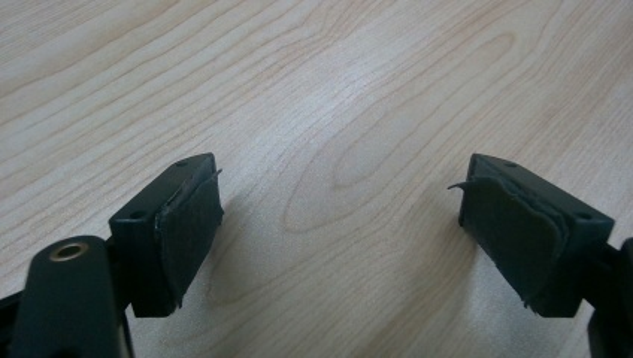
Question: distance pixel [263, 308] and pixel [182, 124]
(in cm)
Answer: Roughly 7.1 cm in a straight line.

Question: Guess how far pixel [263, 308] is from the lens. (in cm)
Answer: Around 9.2 cm.

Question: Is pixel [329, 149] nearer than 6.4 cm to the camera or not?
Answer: no

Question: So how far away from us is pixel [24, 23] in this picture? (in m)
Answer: It's 0.140 m away.

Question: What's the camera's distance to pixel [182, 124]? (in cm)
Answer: Its depth is about 11.9 cm.

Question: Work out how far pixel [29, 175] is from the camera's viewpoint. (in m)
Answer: Close to 0.110 m.

